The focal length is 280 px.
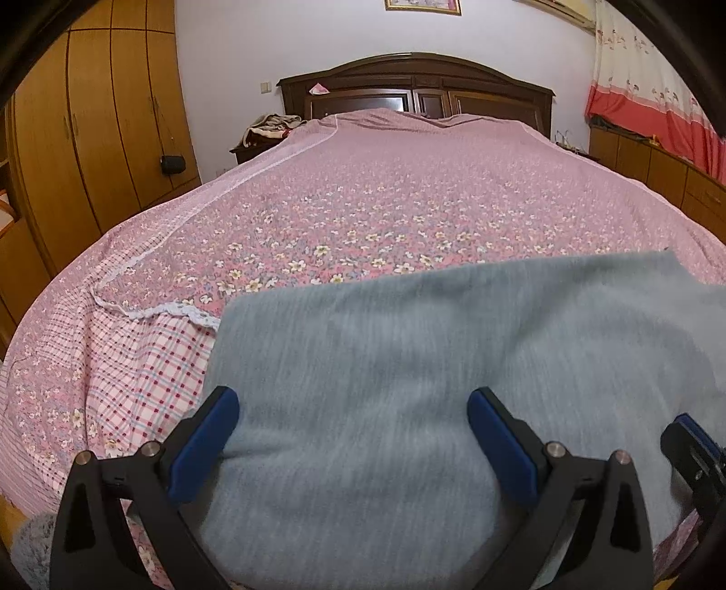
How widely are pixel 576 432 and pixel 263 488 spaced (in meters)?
0.129

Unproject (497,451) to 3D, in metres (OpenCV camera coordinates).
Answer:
(0.052, 0.051, 0.081)

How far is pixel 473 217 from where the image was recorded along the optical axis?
0.809 ft

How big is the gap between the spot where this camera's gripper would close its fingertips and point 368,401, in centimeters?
2.0

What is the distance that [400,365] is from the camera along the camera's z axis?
12.2 cm

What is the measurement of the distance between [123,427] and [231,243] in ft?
0.648

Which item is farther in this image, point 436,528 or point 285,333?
point 285,333

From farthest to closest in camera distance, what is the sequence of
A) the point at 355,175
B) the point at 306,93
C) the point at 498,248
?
the point at 306,93 → the point at 355,175 → the point at 498,248

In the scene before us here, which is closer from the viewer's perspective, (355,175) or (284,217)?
(284,217)

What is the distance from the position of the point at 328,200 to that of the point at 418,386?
26.3 cm

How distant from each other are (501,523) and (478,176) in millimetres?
440

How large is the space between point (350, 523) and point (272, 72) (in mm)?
2583

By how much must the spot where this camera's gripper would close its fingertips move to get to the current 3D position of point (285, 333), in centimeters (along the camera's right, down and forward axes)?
(-3.2, -2.3, 0.5)

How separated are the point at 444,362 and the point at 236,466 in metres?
0.100

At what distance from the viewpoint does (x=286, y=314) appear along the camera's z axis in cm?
14.2

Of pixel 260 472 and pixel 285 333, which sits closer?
pixel 260 472

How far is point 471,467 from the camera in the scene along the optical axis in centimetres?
8.6

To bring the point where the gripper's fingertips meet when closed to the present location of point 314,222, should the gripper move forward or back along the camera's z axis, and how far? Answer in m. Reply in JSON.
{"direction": "forward", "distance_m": 0.133}

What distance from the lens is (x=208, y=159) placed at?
2.074m

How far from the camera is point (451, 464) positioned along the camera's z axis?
88 millimetres

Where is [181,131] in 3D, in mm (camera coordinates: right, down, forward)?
(-1503, -1563, 1773)

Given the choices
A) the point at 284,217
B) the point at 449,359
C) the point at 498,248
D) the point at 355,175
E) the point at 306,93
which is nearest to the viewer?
the point at 449,359

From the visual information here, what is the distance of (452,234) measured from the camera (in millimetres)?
220

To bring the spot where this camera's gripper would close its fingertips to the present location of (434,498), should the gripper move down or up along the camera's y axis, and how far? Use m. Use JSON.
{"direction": "down", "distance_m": 0.032}

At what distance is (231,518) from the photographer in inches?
2.97

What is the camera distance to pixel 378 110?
1454 mm

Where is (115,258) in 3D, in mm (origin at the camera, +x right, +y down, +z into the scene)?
(-311, -67, 268)
